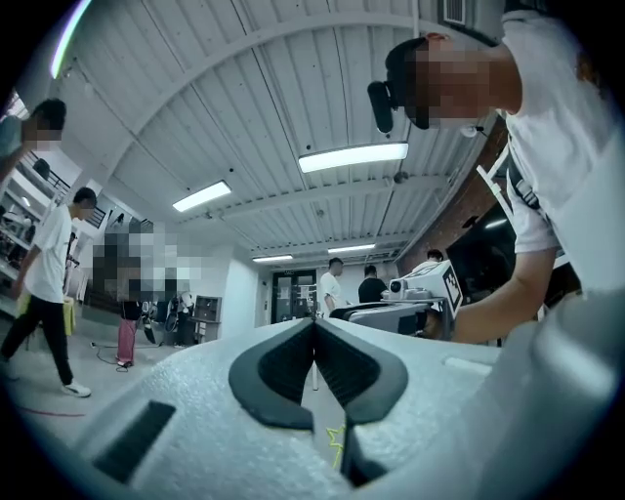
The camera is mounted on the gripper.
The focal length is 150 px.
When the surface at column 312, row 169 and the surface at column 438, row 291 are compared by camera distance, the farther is the surface at column 312, row 169.
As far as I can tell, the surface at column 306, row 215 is 10.3 ft from the camera.
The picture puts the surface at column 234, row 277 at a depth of 12.6 ft.
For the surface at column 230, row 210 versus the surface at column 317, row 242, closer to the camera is the surface at column 230, row 210.
